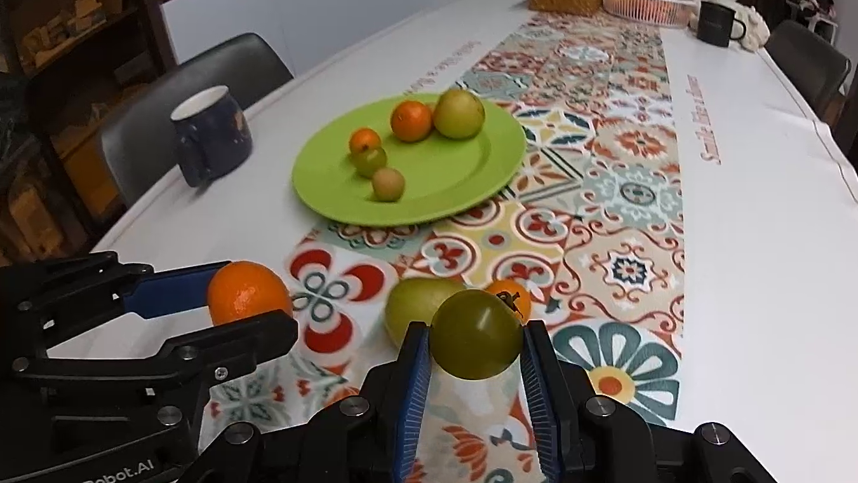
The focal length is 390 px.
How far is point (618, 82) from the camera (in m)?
0.50
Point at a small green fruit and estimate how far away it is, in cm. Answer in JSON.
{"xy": [476, 333], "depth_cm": 10.4}
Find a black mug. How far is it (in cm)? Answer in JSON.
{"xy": [717, 23], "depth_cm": 65.4}
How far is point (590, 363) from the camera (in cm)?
21.0
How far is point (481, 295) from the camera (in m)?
0.11
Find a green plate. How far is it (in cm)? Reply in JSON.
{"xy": [470, 171], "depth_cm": 33.8}
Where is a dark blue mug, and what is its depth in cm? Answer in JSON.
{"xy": [210, 135], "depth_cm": 34.0}
